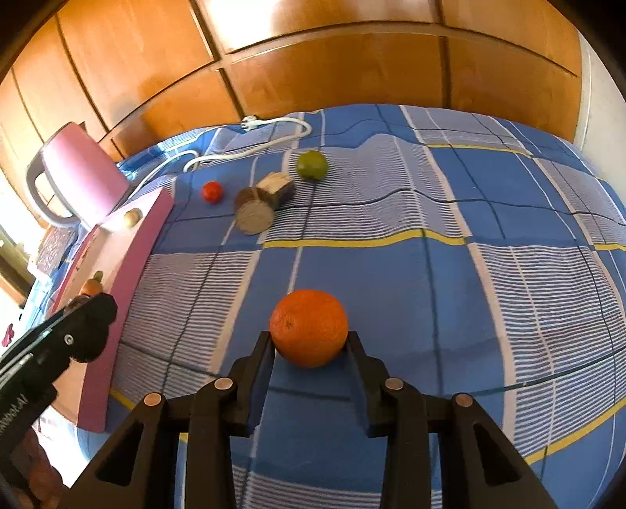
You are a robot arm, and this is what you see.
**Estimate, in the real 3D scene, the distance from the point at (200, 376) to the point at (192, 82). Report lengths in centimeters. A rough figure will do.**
Looks like 50 centimeters.

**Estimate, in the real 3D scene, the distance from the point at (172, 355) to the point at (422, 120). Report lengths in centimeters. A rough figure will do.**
Looks like 41 centimeters.

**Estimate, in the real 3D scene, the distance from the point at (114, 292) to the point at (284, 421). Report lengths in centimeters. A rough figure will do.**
Looks like 19 centimeters.

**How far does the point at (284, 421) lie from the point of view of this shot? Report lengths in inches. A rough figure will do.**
It's 4 inches away.

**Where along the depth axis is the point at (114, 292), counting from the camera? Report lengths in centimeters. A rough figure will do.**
Estimated at 17 centimeters.

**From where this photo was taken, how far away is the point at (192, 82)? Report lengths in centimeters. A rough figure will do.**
Somewhere near 32 centimeters.

